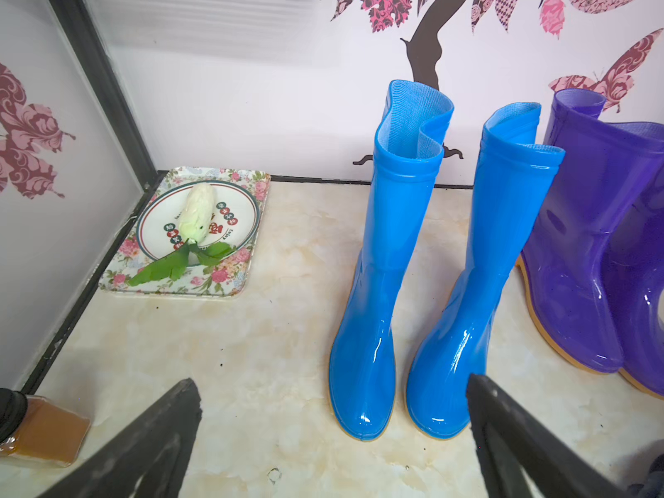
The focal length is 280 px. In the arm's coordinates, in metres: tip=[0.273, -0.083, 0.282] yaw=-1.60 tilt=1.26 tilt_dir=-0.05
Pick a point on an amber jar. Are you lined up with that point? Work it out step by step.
Amber jar: pixel (13, 427)
Going straight down, the gripper lands at: (312, 490)
Gap right in the picture ~ -0.253 m
Gap up in the picture ~ 0.031 m
Picture right, in the arm's axes = (cos(yaw), sin(yaw)) = (cos(-1.60), sin(-1.60)) = (-0.029, -1.000)
Picture up, in the arm's axes = (-sin(yaw), cos(yaw)) = (1.000, -0.029)
Move = gap right * picture right + gap up * picture up = -0.253 * (-0.029, -1.000) + 0.031 * (1.000, -0.029) = (0.038, 0.252) m
Target = tip + move = (0.273, -0.083) + (0.038, 0.252) = (0.311, 0.169) m
Length of the move = sqrt(0.038**2 + 0.252**2) = 0.255 m
Lined up (within 0.02 m)? 0.255 >= 0.02, so no
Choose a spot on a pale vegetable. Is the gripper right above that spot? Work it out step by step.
Pale vegetable: pixel (196, 211)
Going straight down, the gripper lands at: (312, 490)
Gap right in the picture ~ -0.208 m
Gap up in the picture ~ 0.331 m
Picture right, in the arm's axes = (cos(yaw), sin(yaw)) = (cos(-1.60), sin(-1.60)) = (-0.029, -1.000)
Picture up, in the arm's axes = (-sin(yaw), cos(yaw)) = (1.000, -0.029)
Move = gap right * picture right + gap up * picture up = -0.208 * (-0.029, -1.000) + 0.331 * (1.000, -0.029) = (0.337, 0.198) m
Target = tip + move = (0.273, -0.083) + (0.337, 0.198) = (0.610, 0.115) m
Length of the move = sqrt(0.337**2 + 0.198**2) = 0.391 m
Lined up (within 0.02 m)? 0.391 >= 0.02, so no
